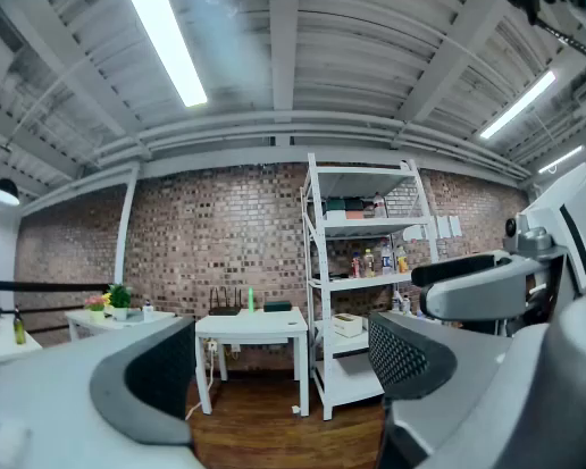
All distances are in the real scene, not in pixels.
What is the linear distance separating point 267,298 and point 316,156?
70.90 inches

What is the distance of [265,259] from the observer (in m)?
1.717

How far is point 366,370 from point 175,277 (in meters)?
2.081

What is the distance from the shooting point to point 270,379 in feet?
4.634

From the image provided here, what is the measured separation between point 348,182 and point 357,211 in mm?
390

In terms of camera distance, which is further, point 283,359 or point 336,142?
point 336,142

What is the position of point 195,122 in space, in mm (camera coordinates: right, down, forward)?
(-973, -1149, 1411)

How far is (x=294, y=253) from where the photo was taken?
5.770 ft

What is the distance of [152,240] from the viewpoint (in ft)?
5.408

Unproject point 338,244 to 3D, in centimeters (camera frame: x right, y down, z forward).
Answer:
(49.4, 10.9, 181.3)

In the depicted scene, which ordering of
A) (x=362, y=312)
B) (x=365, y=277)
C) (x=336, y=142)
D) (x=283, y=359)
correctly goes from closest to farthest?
1. (x=365, y=277)
2. (x=283, y=359)
3. (x=362, y=312)
4. (x=336, y=142)

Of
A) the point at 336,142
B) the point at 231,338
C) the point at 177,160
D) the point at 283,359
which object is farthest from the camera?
the point at 336,142

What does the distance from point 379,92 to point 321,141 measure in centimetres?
100.0

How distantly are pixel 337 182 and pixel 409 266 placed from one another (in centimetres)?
138.5

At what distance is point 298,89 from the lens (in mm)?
1661

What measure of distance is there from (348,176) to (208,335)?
1.612m

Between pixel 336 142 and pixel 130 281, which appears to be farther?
pixel 336 142

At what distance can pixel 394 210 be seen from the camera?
2051 mm

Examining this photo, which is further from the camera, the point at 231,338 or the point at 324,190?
the point at 324,190

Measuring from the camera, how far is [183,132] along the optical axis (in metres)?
1.709

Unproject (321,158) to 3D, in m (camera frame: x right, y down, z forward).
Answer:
(0.378, -0.985, 2.106)

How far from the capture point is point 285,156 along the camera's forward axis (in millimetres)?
2043

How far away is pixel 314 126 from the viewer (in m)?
1.733
